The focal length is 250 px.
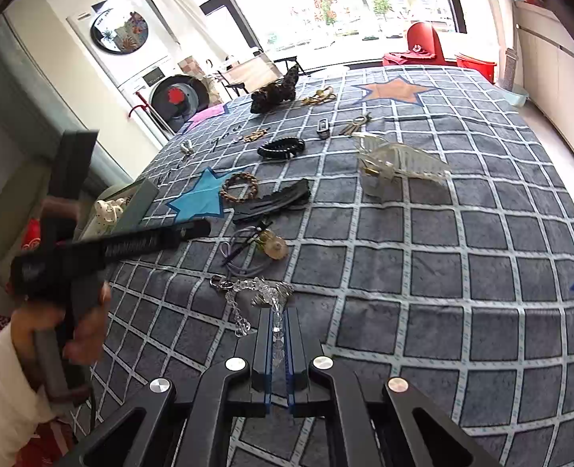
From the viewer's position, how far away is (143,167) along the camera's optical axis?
3.765ft

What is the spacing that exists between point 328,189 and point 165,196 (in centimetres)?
26.9

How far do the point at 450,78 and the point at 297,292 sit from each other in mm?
458

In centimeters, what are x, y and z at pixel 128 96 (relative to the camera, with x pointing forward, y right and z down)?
(122.7, -105.9, -97.5)

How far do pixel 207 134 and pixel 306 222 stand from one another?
0.37m

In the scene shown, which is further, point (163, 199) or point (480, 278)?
point (163, 199)

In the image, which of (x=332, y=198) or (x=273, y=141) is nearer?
(x=332, y=198)

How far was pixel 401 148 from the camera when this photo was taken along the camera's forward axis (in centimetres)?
18.4

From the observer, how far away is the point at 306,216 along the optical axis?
21.2cm

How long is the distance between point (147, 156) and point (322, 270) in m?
1.37

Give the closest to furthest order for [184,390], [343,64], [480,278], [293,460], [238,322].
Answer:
[184,390], [293,460], [480,278], [238,322], [343,64]

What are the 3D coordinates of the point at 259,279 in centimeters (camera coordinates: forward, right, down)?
(18.9, -2.1, 3.6)

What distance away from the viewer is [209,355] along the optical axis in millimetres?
162

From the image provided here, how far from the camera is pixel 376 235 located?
0.572ft

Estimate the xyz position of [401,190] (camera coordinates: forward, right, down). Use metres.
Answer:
(0.192, 0.098, -0.038)

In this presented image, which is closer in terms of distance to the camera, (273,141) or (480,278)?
(480,278)

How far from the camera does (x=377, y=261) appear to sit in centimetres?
16.2

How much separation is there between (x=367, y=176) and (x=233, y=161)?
203 millimetres

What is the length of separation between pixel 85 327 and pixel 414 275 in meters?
0.24

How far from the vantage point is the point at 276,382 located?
134 millimetres

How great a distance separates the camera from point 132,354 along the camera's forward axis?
18.6 centimetres

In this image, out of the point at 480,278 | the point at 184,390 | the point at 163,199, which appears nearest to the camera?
the point at 184,390

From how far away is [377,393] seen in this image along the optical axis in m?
0.06
